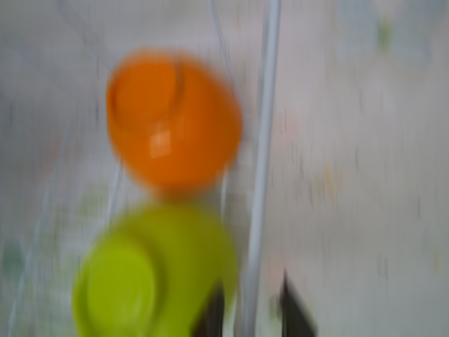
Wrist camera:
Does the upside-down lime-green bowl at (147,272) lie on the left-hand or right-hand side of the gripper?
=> Left.
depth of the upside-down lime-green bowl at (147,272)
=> Around 10.6 cm.
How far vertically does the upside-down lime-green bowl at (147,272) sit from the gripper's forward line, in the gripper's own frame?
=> I'd say 0.1 cm up.
